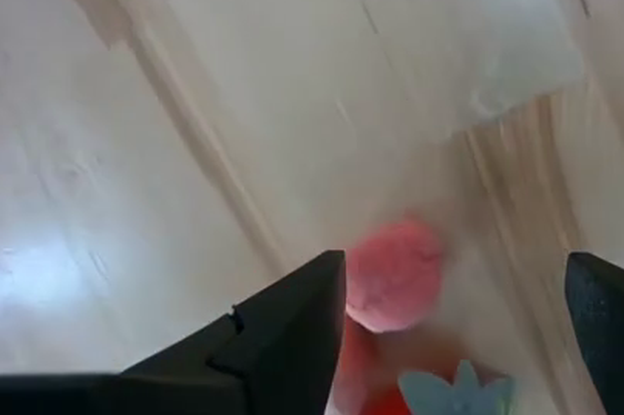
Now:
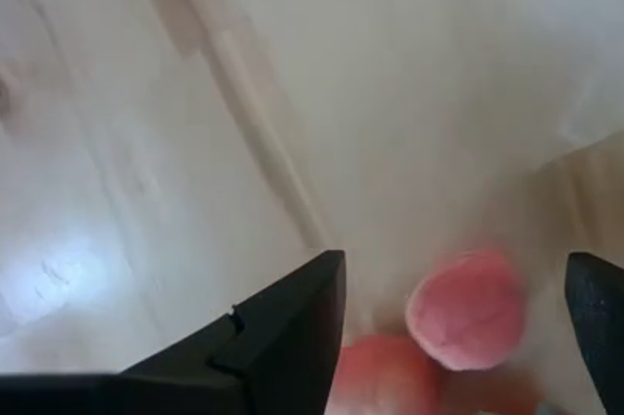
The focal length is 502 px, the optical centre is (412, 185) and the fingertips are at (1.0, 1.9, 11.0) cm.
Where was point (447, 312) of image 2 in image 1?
[367, 279]
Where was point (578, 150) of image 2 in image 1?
[486, 121]
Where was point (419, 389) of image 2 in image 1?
[348, 353]
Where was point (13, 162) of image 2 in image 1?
out of view
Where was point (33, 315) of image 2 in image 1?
out of view
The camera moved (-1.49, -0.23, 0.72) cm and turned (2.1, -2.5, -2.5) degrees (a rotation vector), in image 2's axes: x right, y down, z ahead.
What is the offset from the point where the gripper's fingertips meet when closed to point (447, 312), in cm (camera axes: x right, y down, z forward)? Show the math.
Match in image 1: (367, 279)
Lens distortion: small
Without the rotation = (367, 279) rotated by (-2.1, 2.5, 2.5) degrees = (384, 296)
Disparity in x = 384 - 447 = -63 px
Pixels from centre = 384 - 412 = -28 px
Depth = (focal length · move right - pixels from centre · move ahead) / disparity = (502 · (-1.49) - (-28) · 0.72) / (-63) = (-747.98 - (-20.16)) / (-63) = -727.82 / (-63) = 11.6 cm
Right of the camera = (x - centre x) · depth / focal length = (447 - 412) · 11.6 / 502 = 0.8 cm
Down from the camera = (y - centre y) · depth / focal length = (312 - 185) · 11.6 / 502 = 2.9 cm
From the fingertips = (right, down, depth) - fingertips = (0.8, 2.9, 11.6) - (1.0, 1.9, 11.0) = (-0.2, 1.0, 0.6) cm
Between the fingers? maybe
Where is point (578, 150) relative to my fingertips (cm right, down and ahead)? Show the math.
Match in image 1: (486, 121)
Lens distortion: small
Without the rotation = (486, 121) rotated by (-2.1, 2.5, 2.5) degrees = (511, 143)
Disparity in x = 511 - 578 = -67 px
Pixels from centre = 511 - 412 = 99 px
Depth = (focal length · move right - pixels from centre · move ahead) / disparity = (502 · (-1.49) - 99 · 0.72) / (-67) = (-747.98 - 71.28) / (-67) = -819.26 / (-67) = 12.2 cm
Right of the camera = (x - centre x) · depth / focal length = (578 - 412) · 12.2 / 502 = 4.0 cm
Down from the camera = (y - centre y) · depth / focal length = (150 - 185) · 12.2 / 502 = -0.9 cm
From the fingertips = (right, down, depth) - fingertips = (4.0, -0.9, 12.2) - (1.0, 1.9, 11.0) = (3.0, -2.8, 1.2) cm
Between the fingers? no
